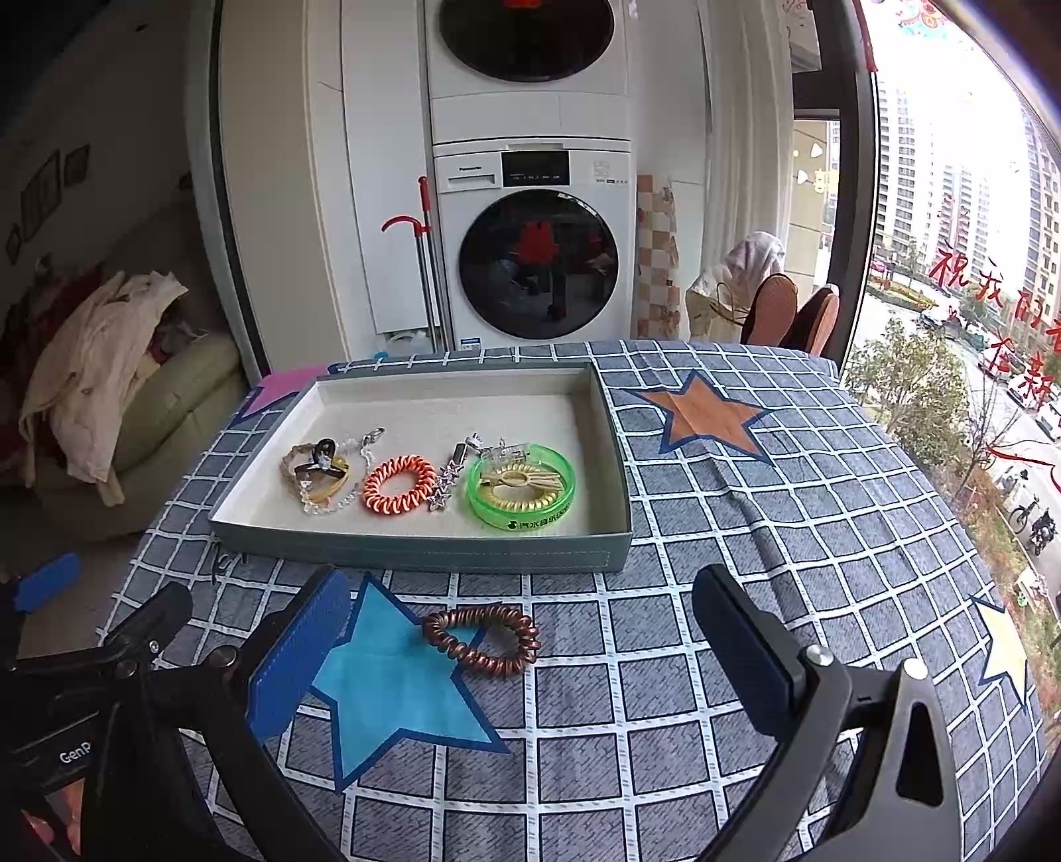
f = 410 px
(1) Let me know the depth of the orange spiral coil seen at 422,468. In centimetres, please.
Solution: 29.6
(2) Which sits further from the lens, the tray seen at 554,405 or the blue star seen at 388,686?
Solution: tray
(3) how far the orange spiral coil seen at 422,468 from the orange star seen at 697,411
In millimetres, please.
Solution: 258
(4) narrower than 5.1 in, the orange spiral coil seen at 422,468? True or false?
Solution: true
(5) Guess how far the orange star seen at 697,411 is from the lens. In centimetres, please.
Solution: 36.4
